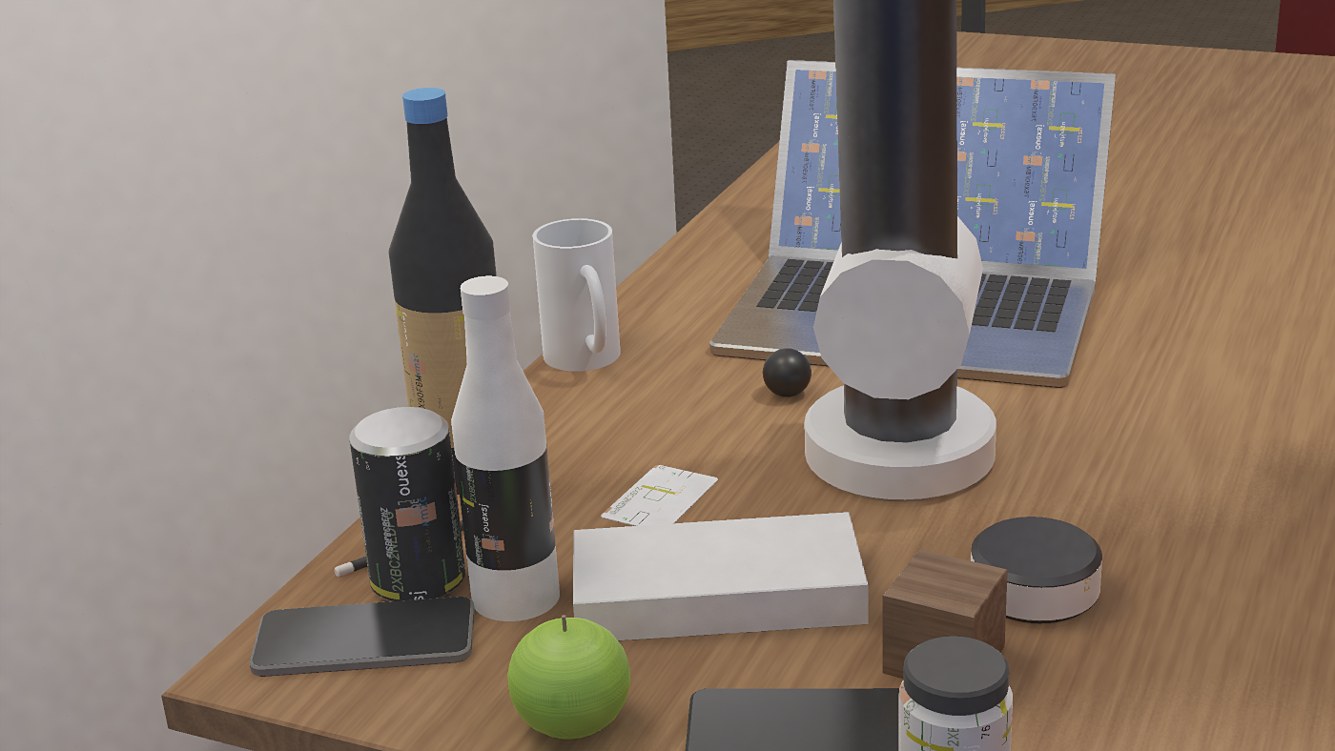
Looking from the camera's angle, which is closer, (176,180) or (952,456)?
(952,456)

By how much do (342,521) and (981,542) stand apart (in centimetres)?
97.6

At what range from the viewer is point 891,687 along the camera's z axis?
1138 millimetres

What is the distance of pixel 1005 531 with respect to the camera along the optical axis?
48.45 inches

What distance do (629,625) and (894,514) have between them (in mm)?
239

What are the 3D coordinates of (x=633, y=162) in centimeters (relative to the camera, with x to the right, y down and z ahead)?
(-4.8, -30.0, 258.9)

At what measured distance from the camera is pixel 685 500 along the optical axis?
1.357 m

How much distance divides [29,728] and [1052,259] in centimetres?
99.4

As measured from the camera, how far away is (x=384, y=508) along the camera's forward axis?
3.980 ft

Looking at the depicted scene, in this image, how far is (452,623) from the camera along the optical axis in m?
1.212

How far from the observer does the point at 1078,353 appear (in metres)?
1.549

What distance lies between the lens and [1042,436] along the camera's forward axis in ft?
4.658

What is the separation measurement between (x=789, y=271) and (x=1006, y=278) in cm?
19.9

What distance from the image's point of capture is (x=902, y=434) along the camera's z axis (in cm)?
134.7

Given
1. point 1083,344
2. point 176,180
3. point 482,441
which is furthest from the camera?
point 176,180

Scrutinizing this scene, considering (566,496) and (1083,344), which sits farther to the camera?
(1083,344)

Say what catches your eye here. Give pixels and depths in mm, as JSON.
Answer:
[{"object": "cube", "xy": [942, 605], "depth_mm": 1111}, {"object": "can", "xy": [1042, 567], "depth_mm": 1188}]

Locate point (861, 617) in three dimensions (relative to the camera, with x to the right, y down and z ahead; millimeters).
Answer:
(126, 158, 1198)
